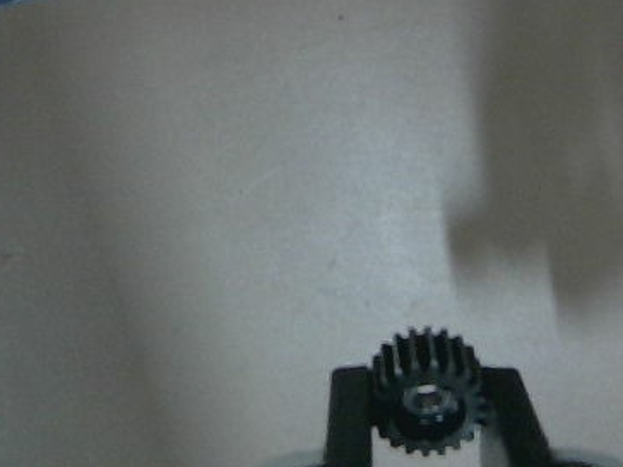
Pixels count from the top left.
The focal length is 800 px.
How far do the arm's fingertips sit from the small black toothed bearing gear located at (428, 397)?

1.6cm.

